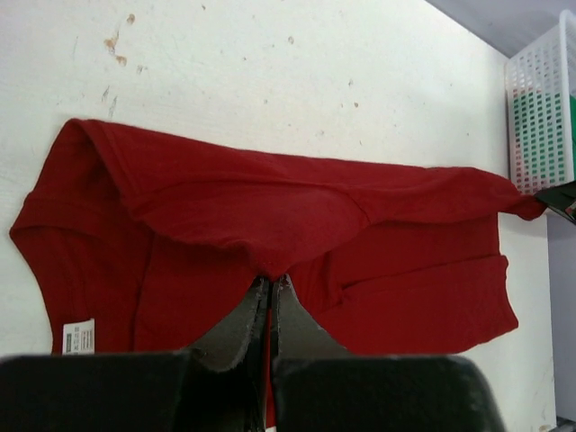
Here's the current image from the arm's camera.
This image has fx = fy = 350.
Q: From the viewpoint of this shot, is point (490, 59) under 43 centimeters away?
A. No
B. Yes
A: A
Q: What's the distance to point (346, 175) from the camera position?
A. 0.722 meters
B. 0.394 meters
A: B
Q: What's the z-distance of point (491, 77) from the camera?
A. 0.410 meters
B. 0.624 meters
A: B
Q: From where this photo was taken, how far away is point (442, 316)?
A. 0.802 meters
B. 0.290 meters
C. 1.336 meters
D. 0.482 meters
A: D
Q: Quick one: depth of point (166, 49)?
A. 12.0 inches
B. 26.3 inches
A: A
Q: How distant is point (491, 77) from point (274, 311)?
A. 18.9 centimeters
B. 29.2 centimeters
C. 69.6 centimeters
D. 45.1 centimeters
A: C
